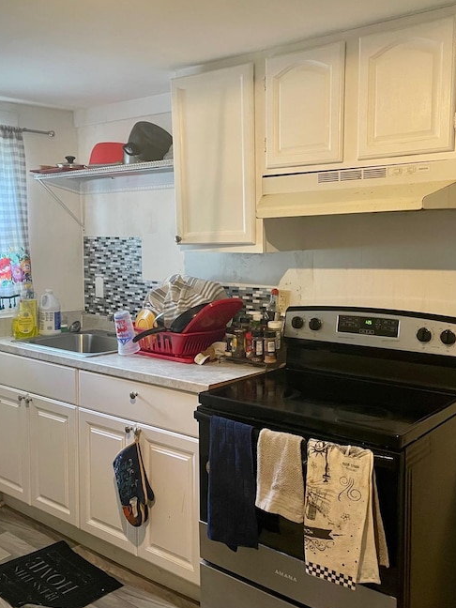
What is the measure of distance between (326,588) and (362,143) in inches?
56.2

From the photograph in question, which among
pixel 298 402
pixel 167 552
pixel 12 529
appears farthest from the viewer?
pixel 12 529

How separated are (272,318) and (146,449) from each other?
76cm

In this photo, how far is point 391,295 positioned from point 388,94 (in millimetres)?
756

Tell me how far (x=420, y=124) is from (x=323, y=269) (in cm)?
79

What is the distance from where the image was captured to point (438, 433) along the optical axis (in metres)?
1.89

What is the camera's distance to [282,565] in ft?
6.32

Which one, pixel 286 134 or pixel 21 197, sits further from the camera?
pixel 21 197

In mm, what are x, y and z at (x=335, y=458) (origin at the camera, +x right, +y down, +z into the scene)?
(299, 430, 1723)

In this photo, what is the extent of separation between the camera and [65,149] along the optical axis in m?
3.50

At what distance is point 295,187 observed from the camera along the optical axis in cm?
229

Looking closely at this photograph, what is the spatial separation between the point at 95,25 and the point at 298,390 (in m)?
1.43

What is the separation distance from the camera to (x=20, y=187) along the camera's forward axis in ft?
10.7

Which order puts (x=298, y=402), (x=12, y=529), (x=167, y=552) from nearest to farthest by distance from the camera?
(x=298, y=402), (x=167, y=552), (x=12, y=529)

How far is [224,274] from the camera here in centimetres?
292

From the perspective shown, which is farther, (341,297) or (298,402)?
(341,297)

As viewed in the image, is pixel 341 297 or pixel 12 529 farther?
pixel 12 529

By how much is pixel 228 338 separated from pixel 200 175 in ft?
2.31

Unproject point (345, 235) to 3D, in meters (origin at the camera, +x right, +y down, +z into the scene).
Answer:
(0.48, -0.28, 2.51)

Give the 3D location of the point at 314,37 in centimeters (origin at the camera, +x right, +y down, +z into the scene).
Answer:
(31, -95, 220)

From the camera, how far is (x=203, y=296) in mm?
2706

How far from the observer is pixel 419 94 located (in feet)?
6.42

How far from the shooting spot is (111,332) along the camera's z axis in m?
3.41
